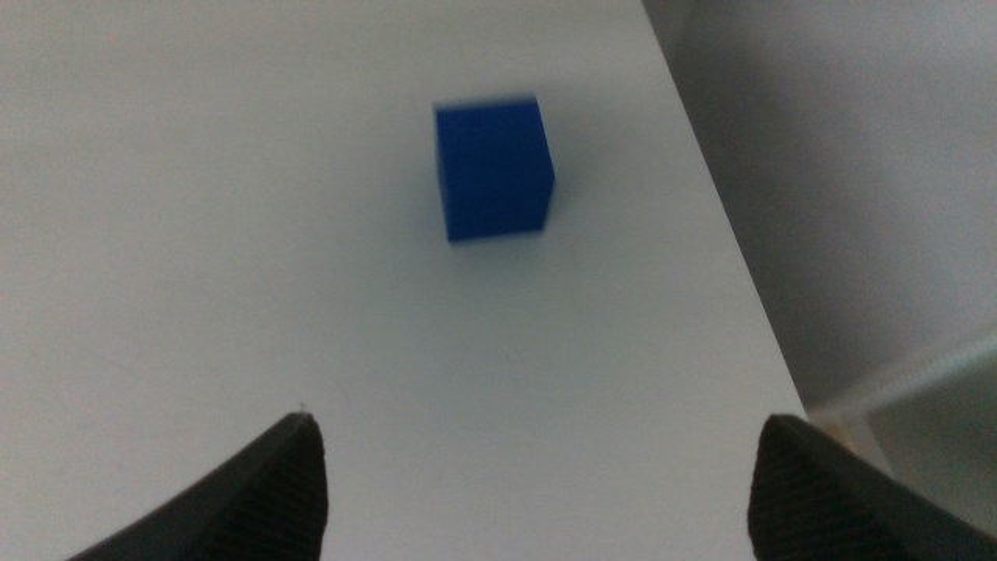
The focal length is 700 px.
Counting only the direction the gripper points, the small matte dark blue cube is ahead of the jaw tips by 220 mm.
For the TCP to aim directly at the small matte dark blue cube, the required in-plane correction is 9 mm left and 16 mm up.
